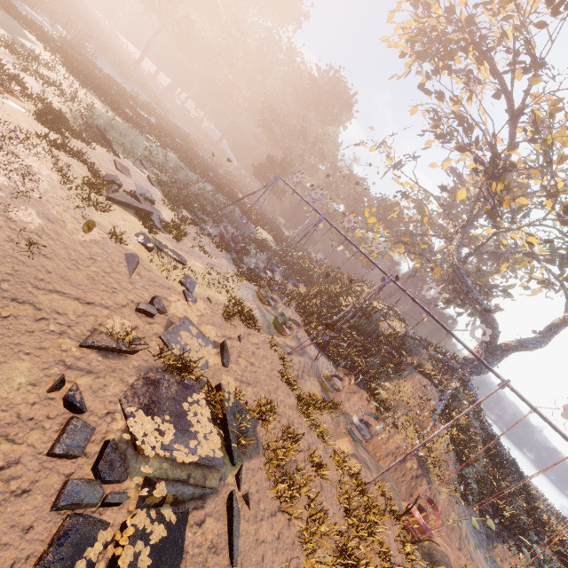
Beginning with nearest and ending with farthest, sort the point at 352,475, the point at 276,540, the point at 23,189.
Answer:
1. the point at 276,540
2. the point at 23,189
3. the point at 352,475

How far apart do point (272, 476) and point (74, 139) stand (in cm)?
1714

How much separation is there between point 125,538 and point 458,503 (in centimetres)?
1730

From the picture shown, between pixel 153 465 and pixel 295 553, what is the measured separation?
3725 mm

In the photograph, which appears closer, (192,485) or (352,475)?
(192,485)

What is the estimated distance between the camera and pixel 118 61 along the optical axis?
44.3 metres

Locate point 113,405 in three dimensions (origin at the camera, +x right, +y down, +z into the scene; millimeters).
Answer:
(-3374, 2393, 5609)

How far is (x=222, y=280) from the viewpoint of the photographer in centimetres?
1484

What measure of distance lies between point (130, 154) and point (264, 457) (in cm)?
2016

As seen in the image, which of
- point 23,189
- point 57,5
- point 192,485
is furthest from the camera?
point 57,5

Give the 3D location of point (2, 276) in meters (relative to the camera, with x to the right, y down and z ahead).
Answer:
(-5.54, -0.15, 5.58)

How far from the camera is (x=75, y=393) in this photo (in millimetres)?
5078

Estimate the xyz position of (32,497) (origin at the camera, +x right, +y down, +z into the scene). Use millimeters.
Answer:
(-3404, 2887, 3842)

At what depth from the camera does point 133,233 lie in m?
11.4

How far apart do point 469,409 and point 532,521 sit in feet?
50.5

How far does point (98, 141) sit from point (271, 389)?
1642cm

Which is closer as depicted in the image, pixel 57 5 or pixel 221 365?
pixel 221 365

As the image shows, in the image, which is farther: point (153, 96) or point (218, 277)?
point (153, 96)

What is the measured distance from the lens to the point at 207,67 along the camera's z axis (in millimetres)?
74750

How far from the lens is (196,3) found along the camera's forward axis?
47469 millimetres

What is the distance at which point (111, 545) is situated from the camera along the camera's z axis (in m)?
4.04

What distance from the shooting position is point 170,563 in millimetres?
4391

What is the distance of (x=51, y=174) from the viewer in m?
9.49
